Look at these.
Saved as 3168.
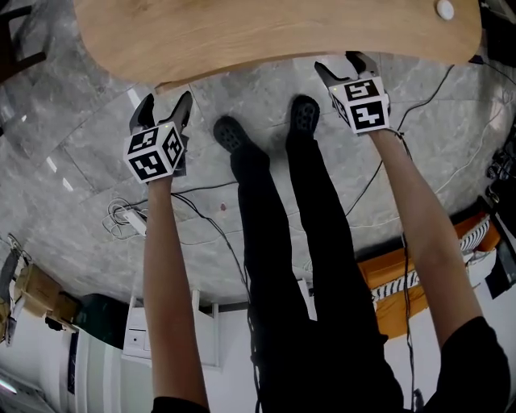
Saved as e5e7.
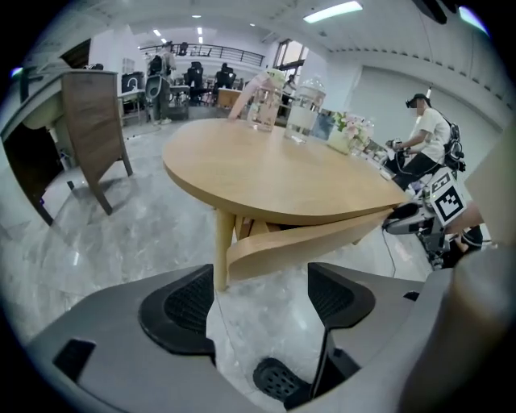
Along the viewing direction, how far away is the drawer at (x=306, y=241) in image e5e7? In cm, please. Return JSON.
{"answer_cm": 11.5}
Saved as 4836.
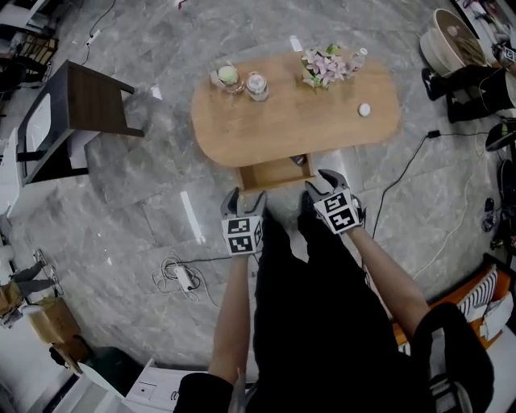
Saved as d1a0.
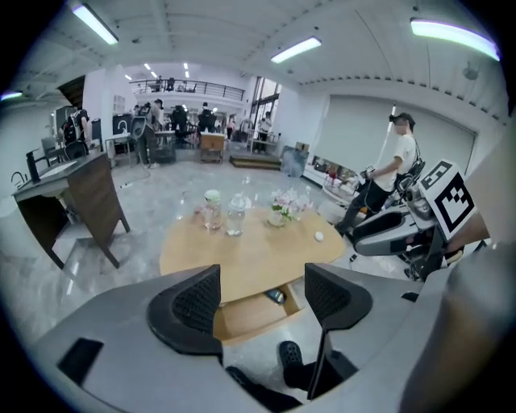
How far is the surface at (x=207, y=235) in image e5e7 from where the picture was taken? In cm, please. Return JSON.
{"answer_cm": 53.7}
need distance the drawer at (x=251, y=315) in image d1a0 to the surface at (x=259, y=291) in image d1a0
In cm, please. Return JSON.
{"answer_cm": 12.6}
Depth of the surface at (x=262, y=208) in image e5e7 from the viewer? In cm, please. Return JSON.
{"answer_cm": 10.0}
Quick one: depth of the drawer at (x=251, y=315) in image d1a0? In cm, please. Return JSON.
{"answer_cm": 37.2}
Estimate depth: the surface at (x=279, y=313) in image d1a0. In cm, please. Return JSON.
{"answer_cm": 39.3}
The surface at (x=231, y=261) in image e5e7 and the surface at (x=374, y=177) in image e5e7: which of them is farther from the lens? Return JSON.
{"answer": "surface at (x=374, y=177) in image e5e7"}
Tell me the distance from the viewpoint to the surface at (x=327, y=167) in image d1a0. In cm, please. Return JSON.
{"answer_cm": 301.3}
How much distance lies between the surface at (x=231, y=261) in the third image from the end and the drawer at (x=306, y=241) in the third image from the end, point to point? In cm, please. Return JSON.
{"answer_cm": 7.5}
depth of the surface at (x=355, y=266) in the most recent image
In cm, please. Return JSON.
{"answer_cm": 106.5}
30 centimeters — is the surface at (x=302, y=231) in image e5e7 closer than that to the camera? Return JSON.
{"answer": true}
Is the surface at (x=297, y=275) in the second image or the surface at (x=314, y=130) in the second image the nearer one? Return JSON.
{"answer": "surface at (x=297, y=275) in the second image"}
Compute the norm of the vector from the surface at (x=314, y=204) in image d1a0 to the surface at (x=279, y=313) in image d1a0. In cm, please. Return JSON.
{"answer_cm": 202.0}
